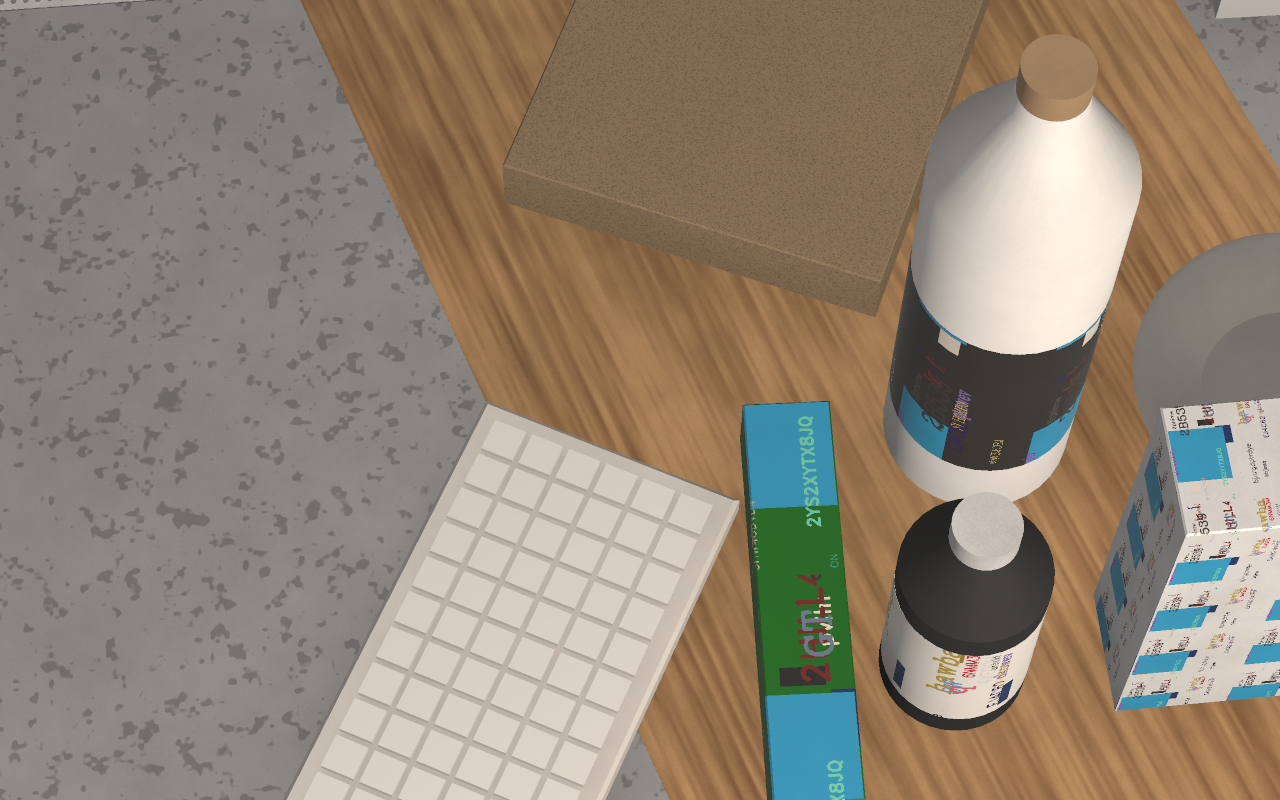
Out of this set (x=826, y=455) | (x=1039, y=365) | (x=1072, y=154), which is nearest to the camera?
(x=1072, y=154)

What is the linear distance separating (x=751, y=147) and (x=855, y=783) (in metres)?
0.327

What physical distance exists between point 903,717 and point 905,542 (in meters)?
0.115

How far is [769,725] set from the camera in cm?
134.9

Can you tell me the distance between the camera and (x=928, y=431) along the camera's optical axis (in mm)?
1391

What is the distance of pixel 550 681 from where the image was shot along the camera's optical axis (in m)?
1.379

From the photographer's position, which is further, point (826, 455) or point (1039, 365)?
point (826, 455)

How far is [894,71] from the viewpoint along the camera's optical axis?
150.4cm

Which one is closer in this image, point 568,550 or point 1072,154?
point 1072,154

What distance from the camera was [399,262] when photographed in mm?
1496

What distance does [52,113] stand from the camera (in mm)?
1533

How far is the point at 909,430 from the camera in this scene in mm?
1408

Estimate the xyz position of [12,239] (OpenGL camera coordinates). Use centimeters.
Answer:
(-30.8, 7.9, -150.0)

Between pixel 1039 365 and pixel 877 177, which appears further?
pixel 877 177

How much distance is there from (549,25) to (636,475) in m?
0.265

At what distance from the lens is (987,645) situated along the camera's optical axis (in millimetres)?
1297

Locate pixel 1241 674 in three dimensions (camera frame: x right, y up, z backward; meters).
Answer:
(0.269, -0.123, -1.366)

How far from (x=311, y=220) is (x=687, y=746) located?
0.330 metres

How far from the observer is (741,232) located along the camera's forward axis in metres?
1.462

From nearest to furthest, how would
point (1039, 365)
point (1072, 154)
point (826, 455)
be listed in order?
point (1072, 154) → point (1039, 365) → point (826, 455)

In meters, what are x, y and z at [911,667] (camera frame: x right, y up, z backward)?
(0.119, -0.118, -1.346)

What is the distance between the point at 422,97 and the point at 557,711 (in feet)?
1.125

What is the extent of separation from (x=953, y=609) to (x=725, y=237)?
10.19 inches
